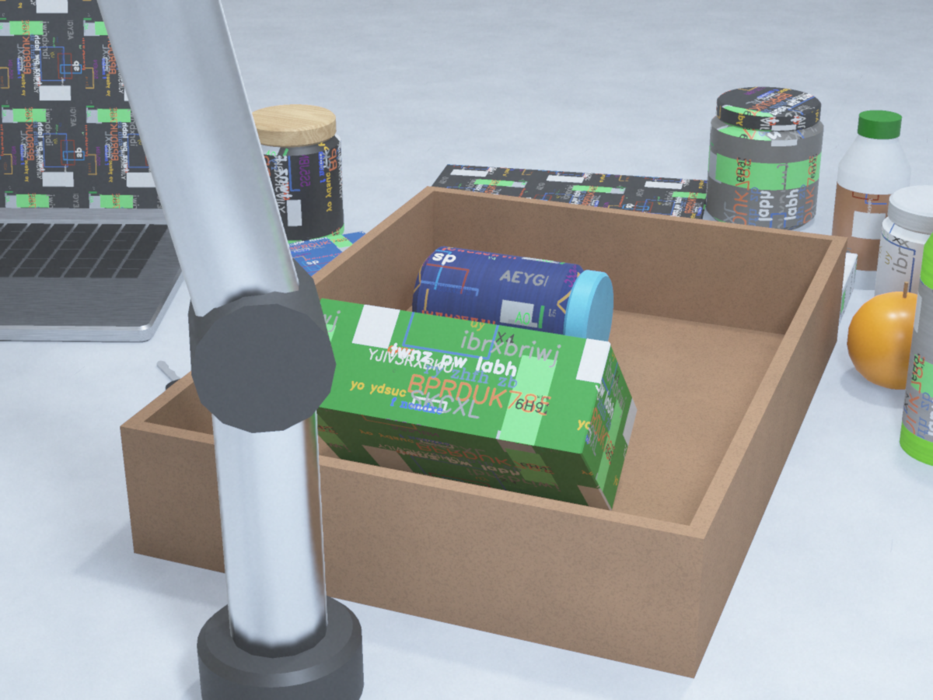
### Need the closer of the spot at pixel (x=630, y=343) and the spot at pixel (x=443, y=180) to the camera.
The spot at pixel (x=630, y=343).

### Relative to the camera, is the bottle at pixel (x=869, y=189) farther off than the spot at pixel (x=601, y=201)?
No.

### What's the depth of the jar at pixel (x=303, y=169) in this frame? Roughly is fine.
117 cm.

